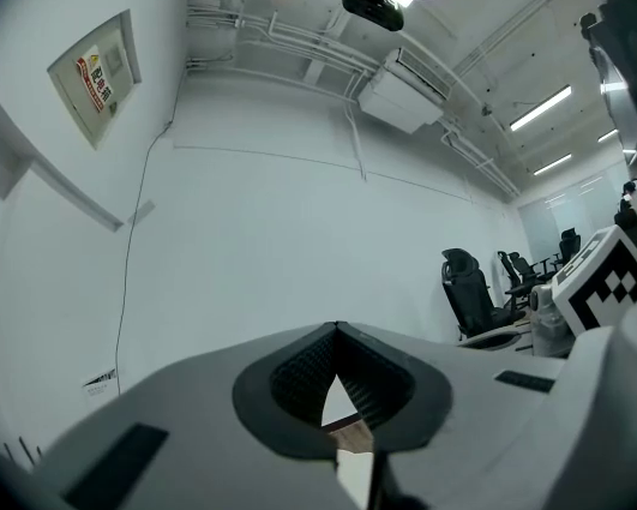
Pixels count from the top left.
Query: Estimate how far from the lens the point at (174, 262) is. Roughly is fine.
Result: 0.9 m
Query: Give the depth of the point at (414, 160) relative to the camera. Roughly is fine.
Result: 2.0 m
Query: I need to know: is the point at (288, 271) over 2 m from the camera? Answer yes or no.
Result: No
Query: What's the z-distance of the point at (400, 257) from the camera? Roughly is fine.
Result: 1.5 m
